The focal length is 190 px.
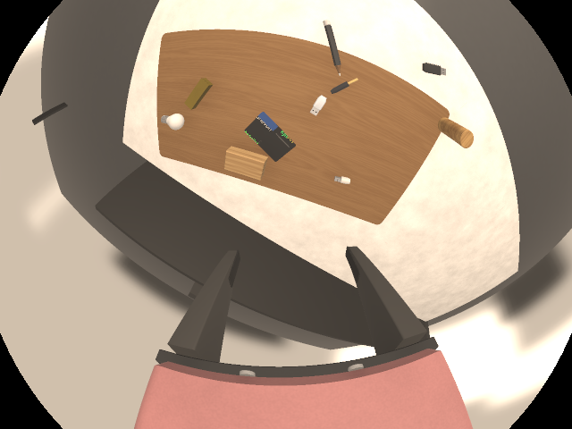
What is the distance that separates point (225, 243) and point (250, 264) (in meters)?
0.110

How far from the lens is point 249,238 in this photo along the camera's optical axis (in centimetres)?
69.4

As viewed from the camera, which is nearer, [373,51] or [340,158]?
[373,51]

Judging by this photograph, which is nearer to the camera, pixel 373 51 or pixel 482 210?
pixel 373 51

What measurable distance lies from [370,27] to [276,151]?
278 millimetres

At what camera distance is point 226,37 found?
0.696 feet

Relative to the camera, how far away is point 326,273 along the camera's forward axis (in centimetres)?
81.6

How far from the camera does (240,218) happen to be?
1.571 feet

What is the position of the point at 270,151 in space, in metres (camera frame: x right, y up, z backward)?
(-0.029, 0.117, -0.345)

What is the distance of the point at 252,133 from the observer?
1.072 ft

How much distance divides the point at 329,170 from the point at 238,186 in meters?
0.199

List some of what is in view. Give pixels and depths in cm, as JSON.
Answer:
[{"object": "cylinder", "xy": [456, 132], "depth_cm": 18.9}, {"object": "pencil", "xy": [332, 45], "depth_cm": 19.7}, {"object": "card", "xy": [269, 137], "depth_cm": 32.6}, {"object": "plug", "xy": [318, 105], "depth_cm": 26.6}, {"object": "block", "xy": [245, 163], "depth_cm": 34.1}]

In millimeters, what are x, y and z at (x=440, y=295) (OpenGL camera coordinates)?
(648, -340, -576)

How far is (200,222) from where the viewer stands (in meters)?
0.607

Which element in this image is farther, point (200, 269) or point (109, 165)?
point (109, 165)

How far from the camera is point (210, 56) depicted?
9.30 inches

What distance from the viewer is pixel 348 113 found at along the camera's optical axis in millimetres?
273

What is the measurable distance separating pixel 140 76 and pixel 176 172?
0.258 metres
